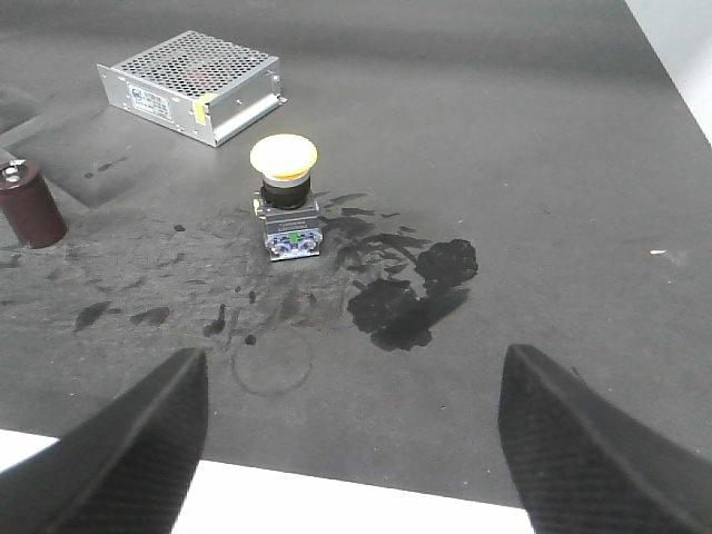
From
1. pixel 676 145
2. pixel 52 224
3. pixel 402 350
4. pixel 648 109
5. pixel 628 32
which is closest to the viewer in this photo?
pixel 402 350

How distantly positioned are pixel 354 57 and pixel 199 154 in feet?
0.738

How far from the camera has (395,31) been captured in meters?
0.636

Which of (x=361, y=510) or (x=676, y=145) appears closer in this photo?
(x=361, y=510)

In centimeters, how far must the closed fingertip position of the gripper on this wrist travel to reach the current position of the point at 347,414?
17.0

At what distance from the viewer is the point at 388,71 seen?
0.562 metres

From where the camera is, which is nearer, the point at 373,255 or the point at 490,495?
the point at 490,495

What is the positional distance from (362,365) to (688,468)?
0.236m

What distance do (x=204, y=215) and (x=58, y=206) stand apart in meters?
0.104

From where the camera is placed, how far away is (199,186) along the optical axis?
41.7cm

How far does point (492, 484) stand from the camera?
0.842 feet

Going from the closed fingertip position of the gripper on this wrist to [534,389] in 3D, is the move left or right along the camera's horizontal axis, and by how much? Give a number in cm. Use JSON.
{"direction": "right", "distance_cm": 3.3}

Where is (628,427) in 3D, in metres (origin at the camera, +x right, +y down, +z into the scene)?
(0.041, 0.027, 0.084)

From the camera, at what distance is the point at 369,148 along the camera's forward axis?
1.509 feet

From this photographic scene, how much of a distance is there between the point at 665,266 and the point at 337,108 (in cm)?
29.7

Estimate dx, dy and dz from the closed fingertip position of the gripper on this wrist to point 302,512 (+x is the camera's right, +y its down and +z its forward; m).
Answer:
(-0.022, 0.076, 0.104)

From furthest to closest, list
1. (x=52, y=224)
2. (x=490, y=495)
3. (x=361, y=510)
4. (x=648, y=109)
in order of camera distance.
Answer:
1. (x=648, y=109)
2. (x=52, y=224)
3. (x=490, y=495)
4. (x=361, y=510)

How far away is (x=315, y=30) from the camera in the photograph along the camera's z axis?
632 millimetres

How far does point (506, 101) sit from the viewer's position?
520 mm

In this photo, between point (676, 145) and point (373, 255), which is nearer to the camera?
point (373, 255)

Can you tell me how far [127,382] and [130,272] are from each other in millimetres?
84

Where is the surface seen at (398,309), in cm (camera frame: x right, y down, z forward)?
(2.6, 3.7, 33.2)

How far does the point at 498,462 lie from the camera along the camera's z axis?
265mm

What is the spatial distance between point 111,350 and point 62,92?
1.061ft

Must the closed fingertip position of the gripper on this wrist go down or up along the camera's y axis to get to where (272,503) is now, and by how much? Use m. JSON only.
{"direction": "down", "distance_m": 0.074}

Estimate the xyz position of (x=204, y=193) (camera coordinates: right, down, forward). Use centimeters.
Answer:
(-11.3, -4.2, 41.1)

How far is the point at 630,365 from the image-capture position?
1.001 feet
